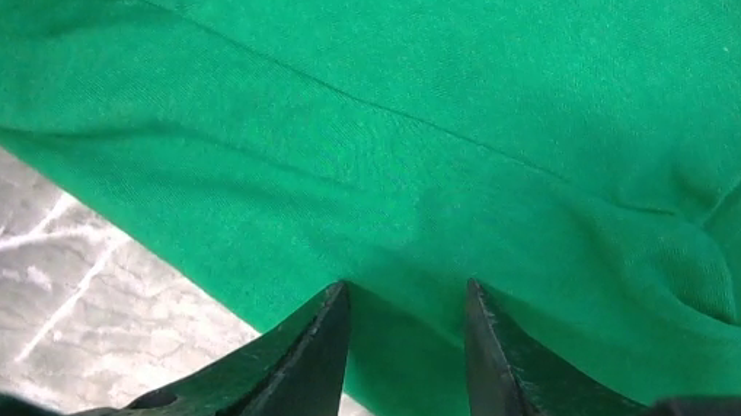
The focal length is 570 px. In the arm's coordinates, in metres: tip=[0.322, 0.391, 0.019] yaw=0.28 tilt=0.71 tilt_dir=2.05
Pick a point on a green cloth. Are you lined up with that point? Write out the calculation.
Green cloth: pixel (590, 99)
Going straight down, the gripper lands at: (404, 299)
Error right in the image ~ 0.043 m
Error up in the image ~ 0.050 m
Image right, in the arm's axes = (cos(yaw), sin(yaw)) = (cos(0.28), sin(0.28)) = (0.961, 0.276)
Image up, in the arm's axes = (-sin(yaw), cos(yaw)) = (-0.276, 0.961)
Move = error right * image right + error up * image up = 0.043 * (0.961, 0.276) + 0.050 * (-0.276, 0.961) = (0.028, 0.060) m
New position = tip + move = (0.322, 0.391) + (0.028, 0.060) = (0.350, 0.451) m
Distance to move = sqrt(0.028**2 + 0.060**2) = 0.066 m
Lined up (within 0.02 m)? 0.066 >= 0.02, so no
